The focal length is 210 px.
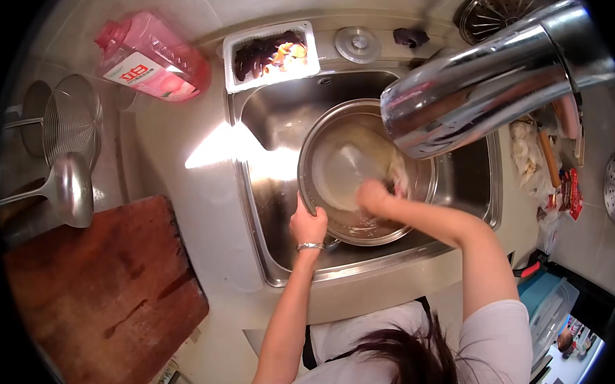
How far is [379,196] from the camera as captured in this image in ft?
1.504

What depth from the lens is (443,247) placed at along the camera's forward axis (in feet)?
1.288

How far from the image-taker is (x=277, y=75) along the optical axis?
0.972ft

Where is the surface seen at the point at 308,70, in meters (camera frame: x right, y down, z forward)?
(-0.001, -0.189, 0.291)

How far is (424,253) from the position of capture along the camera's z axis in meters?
0.397

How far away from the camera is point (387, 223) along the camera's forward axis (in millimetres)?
524

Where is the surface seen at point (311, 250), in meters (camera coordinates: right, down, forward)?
(0.006, 0.105, 0.373)

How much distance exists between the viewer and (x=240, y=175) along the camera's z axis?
37.9cm

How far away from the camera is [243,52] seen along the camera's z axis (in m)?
0.291

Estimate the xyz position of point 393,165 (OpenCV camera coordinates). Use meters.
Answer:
(0.231, -0.072, 0.533)

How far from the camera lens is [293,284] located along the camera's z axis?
13.44 inches

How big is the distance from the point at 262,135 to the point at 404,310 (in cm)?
53.5

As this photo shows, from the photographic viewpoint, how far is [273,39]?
0.955 ft
